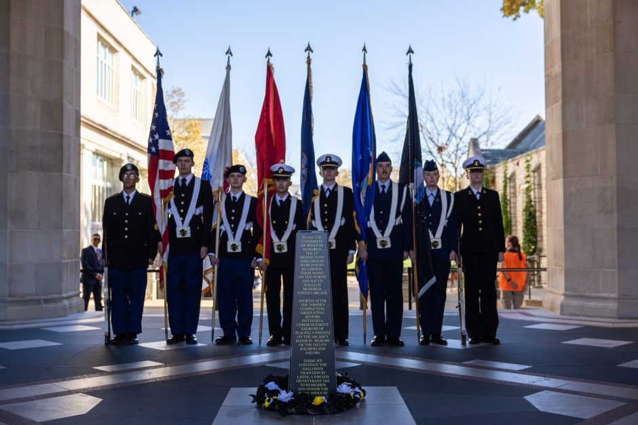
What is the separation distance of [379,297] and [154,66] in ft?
77.9

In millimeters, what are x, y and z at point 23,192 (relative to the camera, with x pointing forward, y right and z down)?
(8977, -4016, -277)

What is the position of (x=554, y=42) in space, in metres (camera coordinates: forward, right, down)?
(9.77, 3.48, -2.52)

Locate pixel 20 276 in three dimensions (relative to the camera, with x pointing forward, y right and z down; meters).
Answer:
(8.97, -4.06, 0.88)

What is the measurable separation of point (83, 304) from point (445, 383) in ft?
21.0

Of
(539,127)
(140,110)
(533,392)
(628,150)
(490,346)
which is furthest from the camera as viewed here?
(539,127)

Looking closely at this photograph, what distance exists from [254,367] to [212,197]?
238 centimetres

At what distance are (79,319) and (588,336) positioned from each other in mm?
6710

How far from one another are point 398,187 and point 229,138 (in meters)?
2.40

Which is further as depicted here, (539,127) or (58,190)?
(539,127)

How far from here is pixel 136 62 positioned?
26297mm

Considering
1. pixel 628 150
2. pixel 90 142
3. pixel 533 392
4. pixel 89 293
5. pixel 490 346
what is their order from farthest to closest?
pixel 90 142, pixel 89 293, pixel 628 150, pixel 490 346, pixel 533 392

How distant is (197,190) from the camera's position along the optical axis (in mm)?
7426

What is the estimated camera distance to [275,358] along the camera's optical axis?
627 centimetres

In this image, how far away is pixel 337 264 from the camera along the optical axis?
23.6 feet

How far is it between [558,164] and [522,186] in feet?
83.2

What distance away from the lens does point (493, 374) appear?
5484 millimetres

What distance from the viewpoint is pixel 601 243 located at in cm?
904

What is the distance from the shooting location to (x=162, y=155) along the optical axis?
803 centimetres

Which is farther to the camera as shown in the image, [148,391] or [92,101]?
[92,101]

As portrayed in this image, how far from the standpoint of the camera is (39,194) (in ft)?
29.8

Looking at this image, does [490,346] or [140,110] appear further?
[140,110]

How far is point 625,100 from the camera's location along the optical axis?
9.06 metres
